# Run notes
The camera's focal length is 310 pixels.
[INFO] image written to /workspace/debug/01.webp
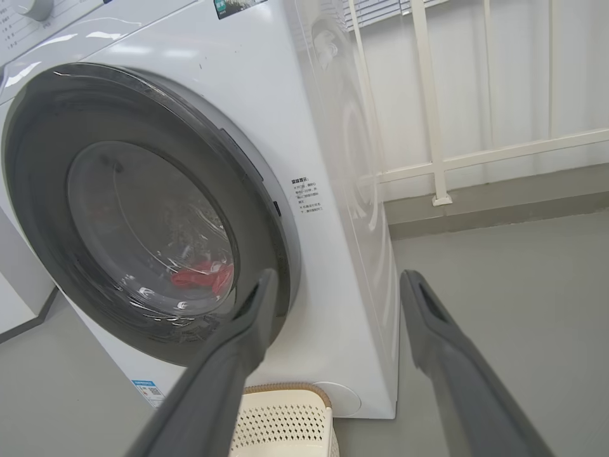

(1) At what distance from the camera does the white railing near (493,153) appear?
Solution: roughly 98.3 cm
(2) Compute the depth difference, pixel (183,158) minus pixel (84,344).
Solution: roughly -83.4 cm
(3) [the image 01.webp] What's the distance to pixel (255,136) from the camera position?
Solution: roughly 36.4 cm
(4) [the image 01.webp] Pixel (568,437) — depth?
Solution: roughly 42.7 cm
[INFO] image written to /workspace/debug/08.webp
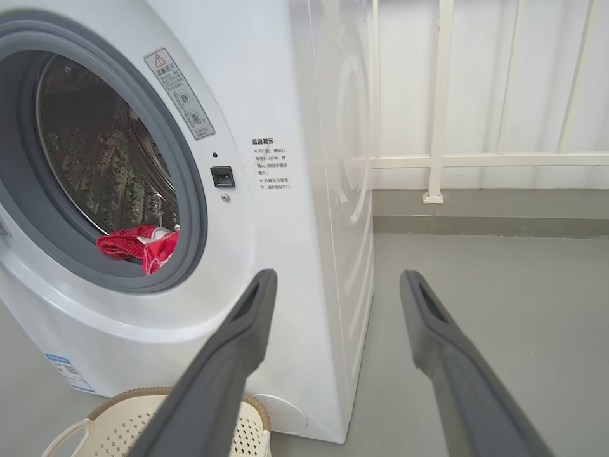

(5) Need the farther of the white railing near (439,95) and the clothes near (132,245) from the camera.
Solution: the white railing
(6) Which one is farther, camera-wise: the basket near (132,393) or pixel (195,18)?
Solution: the basket near (132,393)
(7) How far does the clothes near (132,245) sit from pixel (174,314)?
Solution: roughly 12.9 cm
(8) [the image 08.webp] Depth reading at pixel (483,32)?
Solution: roughly 81.3 cm
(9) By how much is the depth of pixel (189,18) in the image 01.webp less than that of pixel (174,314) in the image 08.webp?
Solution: 11.7 cm
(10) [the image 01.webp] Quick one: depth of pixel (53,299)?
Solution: roughly 164.2 cm
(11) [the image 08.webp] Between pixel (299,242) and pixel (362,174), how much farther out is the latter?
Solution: roughly 18.7 cm
